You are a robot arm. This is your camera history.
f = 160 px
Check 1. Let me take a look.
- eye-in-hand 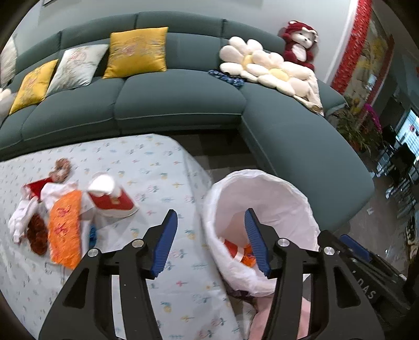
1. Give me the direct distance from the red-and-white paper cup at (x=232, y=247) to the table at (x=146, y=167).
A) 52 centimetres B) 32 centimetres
B
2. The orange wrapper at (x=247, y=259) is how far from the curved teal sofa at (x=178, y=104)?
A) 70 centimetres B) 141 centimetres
A
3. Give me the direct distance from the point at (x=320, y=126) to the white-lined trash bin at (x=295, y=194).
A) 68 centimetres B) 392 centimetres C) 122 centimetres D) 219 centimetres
A
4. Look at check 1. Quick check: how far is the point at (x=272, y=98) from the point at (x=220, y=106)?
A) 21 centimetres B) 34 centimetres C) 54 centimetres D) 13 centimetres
B
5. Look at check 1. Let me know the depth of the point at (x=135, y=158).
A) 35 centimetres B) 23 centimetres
A
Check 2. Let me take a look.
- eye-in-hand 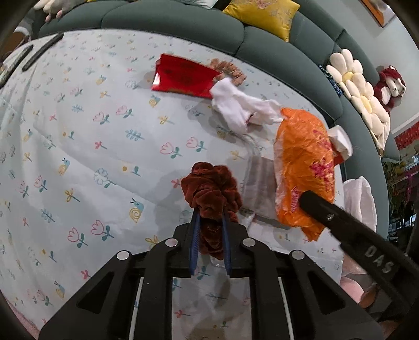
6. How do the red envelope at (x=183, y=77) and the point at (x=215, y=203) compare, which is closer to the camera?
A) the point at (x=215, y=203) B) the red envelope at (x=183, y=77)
A
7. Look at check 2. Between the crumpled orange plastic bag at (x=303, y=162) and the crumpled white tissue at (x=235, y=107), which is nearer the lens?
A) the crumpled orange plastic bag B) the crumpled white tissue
A
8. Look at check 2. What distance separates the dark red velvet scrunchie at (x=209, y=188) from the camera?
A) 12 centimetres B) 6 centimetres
A
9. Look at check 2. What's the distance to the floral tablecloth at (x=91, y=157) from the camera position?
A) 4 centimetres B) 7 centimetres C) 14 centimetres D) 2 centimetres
C
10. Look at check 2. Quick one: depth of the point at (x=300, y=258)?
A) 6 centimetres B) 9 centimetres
A
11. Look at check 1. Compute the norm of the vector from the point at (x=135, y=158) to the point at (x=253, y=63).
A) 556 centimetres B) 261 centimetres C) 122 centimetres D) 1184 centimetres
C
